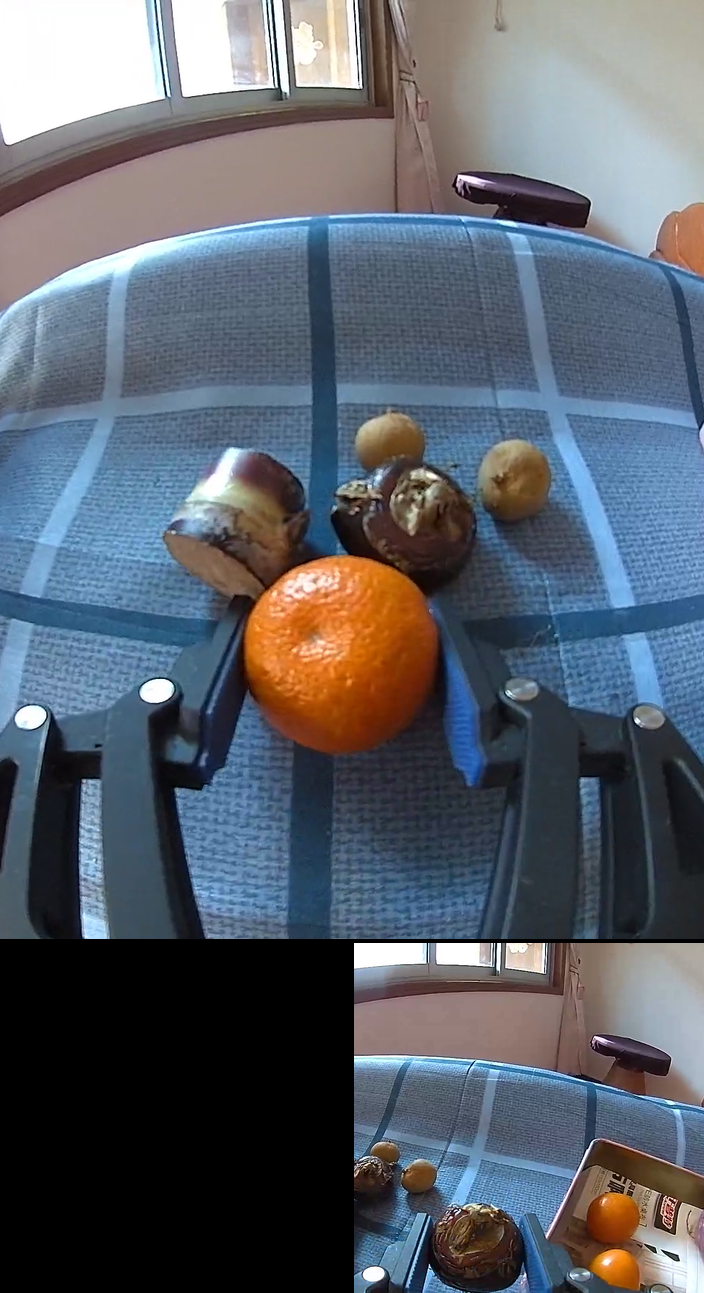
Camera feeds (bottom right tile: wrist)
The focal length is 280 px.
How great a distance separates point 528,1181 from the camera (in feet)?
0.776

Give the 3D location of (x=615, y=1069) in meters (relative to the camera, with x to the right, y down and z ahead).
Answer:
(0.628, -0.352, 1.920)

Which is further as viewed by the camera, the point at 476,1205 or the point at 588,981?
the point at 588,981

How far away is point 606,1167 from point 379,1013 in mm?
1142

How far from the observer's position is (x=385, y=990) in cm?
98.0

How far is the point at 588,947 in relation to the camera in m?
2.099

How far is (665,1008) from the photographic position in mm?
1995

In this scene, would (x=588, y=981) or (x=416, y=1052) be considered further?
(x=588, y=981)

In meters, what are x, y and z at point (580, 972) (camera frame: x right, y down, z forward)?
(0.493, -1.252, 2.146)

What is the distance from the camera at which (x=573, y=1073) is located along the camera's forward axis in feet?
7.830

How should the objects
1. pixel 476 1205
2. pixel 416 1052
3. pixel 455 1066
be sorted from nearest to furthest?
pixel 476 1205
pixel 455 1066
pixel 416 1052

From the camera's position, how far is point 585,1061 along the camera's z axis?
95.02 inches

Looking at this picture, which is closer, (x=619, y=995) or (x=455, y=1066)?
(x=455, y=1066)

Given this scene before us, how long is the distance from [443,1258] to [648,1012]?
2.450m

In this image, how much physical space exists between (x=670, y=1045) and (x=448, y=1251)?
244.3cm

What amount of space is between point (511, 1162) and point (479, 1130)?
0.046m

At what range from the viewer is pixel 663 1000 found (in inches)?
77.73

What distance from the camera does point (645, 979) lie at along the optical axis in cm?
198.3

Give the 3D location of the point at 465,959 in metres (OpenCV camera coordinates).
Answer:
(-0.316, -0.925, 1.397)

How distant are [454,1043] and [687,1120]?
134.2cm

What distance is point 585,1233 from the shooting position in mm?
191

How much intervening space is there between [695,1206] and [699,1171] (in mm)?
62

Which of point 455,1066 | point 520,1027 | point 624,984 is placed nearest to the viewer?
point 455,1066
